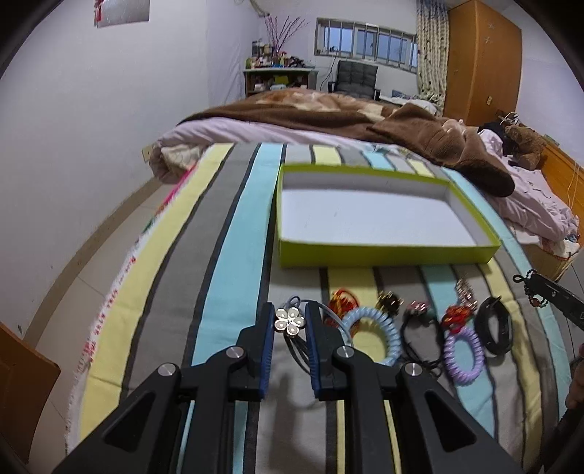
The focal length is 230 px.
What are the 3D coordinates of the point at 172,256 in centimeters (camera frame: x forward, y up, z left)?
(20.5, -0.6, 11.6)

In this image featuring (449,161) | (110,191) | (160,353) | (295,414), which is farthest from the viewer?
(110,191)

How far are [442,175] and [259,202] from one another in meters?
0.394

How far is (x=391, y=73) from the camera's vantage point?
172.5 cm

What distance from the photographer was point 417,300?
6.98 inches

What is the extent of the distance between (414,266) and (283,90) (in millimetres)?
1531

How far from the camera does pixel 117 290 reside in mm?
172

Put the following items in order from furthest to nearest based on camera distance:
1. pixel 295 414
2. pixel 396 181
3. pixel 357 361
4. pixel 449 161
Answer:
pixel 449 161 → pixel 396 181 → pixel 295 414 → pixel 357 361

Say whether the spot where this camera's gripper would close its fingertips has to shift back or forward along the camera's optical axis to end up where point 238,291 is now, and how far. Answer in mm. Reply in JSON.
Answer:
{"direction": "forward", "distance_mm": 52}

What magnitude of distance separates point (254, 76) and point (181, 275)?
8.666 ft

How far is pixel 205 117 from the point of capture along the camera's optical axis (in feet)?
1.964

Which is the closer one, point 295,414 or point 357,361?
point 357,361

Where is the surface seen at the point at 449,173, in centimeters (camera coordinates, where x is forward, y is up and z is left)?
(39.2, 17.8, -36.7)

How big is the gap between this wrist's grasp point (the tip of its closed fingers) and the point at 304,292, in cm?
5.7

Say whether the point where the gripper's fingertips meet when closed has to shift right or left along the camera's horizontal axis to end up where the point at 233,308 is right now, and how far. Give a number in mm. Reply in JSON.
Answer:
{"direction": "left", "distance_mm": 44}

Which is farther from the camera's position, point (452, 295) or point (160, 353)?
point (452, 295)

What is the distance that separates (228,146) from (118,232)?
1.023 metres

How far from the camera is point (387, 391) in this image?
0.059 meters

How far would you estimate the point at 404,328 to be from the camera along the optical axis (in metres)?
0.158

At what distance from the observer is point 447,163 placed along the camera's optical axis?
1.630 ft

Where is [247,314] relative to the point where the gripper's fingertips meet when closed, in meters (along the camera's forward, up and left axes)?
(0.038, -0.015, 0.032)

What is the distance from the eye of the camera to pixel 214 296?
17.8cm

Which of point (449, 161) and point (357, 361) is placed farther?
point (449, 161)

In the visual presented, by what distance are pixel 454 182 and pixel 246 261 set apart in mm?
449

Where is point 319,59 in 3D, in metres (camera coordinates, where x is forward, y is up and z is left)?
(1.859, 2.214, -0.366)

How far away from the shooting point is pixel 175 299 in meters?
0.173

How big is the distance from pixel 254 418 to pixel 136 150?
4.725 feet
